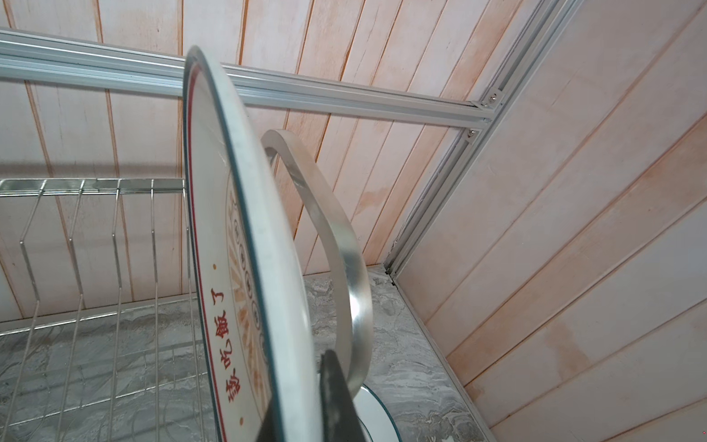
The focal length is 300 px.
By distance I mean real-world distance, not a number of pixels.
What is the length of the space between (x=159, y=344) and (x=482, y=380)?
0.579 m

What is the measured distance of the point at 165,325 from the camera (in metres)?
0.462

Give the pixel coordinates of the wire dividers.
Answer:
[153, 240]

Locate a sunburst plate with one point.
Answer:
(242,259)

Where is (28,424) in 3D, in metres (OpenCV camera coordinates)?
(-0.392, 0.232, 0.324)

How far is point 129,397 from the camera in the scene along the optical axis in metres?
0.385

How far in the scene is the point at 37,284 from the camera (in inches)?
15.06

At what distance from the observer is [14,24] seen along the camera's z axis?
21.8cm

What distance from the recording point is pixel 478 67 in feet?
1.666

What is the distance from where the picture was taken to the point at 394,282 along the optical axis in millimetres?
763

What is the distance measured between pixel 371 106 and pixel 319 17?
126 mm

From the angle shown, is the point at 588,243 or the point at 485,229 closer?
the point at 588,243

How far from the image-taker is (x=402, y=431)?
20.11 inches

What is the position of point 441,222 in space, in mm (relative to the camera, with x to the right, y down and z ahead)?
(178, 1, 680)

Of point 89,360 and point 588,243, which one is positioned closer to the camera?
point 89,360

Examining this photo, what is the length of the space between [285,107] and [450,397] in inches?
21.19

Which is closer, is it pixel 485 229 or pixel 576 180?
pixel 576 180

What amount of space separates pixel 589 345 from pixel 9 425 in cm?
76.2

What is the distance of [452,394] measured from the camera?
591mm
